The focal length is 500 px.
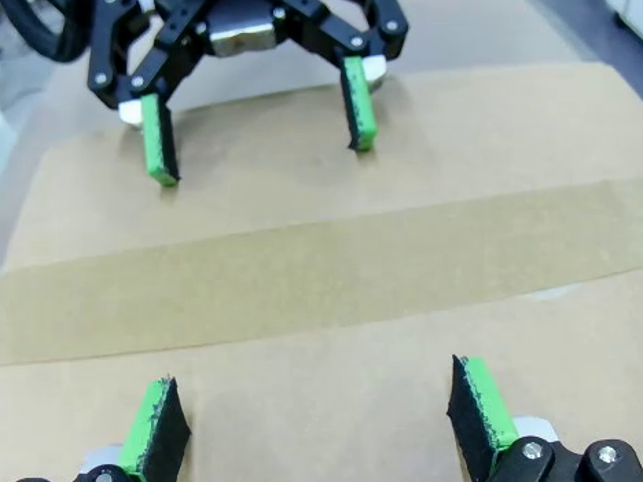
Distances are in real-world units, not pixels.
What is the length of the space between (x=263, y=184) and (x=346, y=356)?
3.41 inches

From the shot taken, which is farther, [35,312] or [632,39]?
[632,39]

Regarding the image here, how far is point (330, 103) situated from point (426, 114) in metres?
0.049

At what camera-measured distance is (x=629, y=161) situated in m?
0.205

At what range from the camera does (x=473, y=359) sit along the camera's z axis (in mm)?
128

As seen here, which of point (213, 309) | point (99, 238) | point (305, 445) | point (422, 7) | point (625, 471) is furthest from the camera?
point (422, 7)

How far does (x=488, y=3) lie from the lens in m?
0.552

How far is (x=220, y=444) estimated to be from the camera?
13.6 cm

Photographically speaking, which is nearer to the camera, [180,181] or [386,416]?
[386,416]

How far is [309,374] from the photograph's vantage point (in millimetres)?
150

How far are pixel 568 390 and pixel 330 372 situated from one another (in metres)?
0.074

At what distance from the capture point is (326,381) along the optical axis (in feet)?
0.485

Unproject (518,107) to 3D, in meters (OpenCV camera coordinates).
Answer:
(0.100, -0.068, 0.235)

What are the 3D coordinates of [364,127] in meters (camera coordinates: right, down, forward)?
(0.018, -0.048, 0.206)

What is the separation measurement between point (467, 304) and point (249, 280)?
7.7 centimetres

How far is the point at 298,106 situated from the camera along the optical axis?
0.251 metres

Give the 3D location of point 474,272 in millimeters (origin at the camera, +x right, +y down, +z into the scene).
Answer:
(56, 11, 176)

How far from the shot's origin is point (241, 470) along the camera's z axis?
0.429 ft

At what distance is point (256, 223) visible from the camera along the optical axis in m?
0.193

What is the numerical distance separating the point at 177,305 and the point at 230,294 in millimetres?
19

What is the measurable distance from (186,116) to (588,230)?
0.674 ft

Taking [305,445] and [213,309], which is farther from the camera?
[213,309]

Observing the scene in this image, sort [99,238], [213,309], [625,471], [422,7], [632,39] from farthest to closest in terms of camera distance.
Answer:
[632,39] > [422,7] > [99,238] > [213,309] > [625,471]
